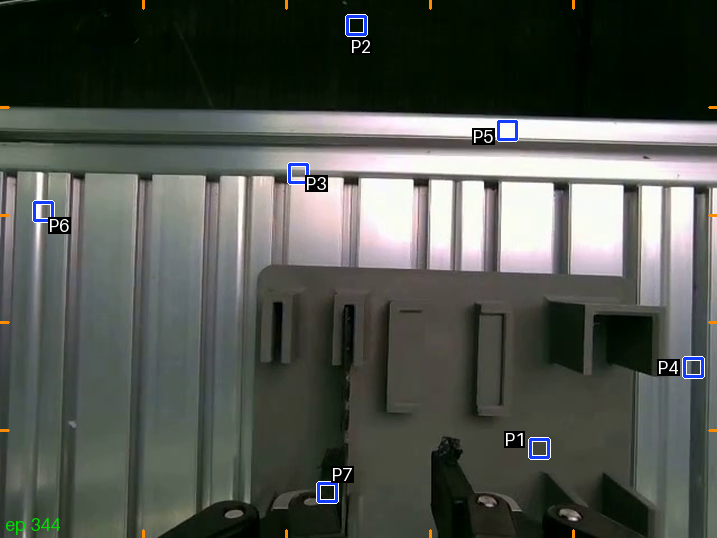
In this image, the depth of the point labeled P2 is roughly 105.8 cm.
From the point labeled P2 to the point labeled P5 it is 96.4 cm.
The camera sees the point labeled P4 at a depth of 25.1 cm.
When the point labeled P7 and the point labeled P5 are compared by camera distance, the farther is the point labeled P5.
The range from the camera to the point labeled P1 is 24.3 cm.
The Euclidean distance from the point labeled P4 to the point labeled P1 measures 10.2 cm.
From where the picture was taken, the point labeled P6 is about 25.3 cm away.
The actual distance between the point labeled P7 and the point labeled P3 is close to 17.9 cm.
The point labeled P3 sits 25.4 cm from the camera.
